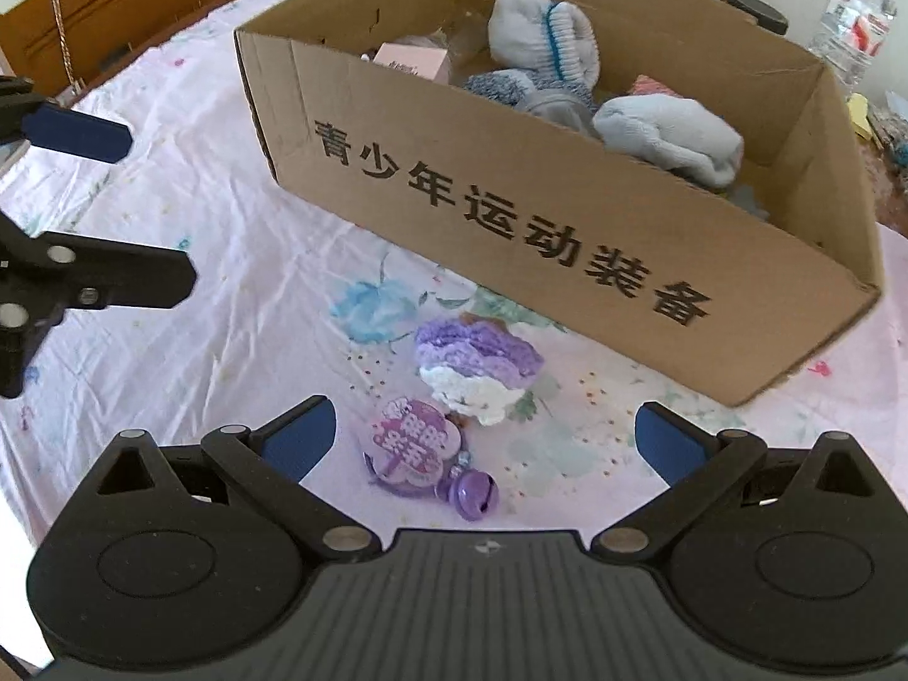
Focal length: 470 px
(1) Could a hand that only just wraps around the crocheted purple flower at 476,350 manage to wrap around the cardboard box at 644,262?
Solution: no
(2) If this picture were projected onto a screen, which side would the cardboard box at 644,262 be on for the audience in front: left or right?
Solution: right
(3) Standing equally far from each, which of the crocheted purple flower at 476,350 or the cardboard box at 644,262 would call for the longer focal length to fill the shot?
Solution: the crocheted purple flower
